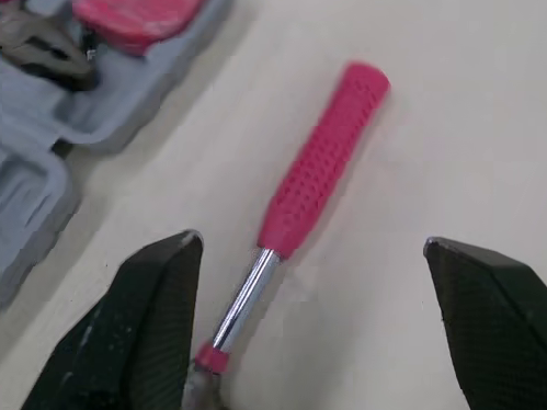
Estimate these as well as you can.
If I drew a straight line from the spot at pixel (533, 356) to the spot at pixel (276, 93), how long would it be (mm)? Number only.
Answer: 171
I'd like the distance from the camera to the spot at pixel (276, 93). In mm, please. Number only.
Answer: 209
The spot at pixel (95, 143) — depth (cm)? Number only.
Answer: 17.7
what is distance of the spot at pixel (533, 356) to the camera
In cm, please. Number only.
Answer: 6.1
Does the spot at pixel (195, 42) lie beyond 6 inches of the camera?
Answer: yes
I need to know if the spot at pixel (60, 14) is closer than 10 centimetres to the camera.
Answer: no
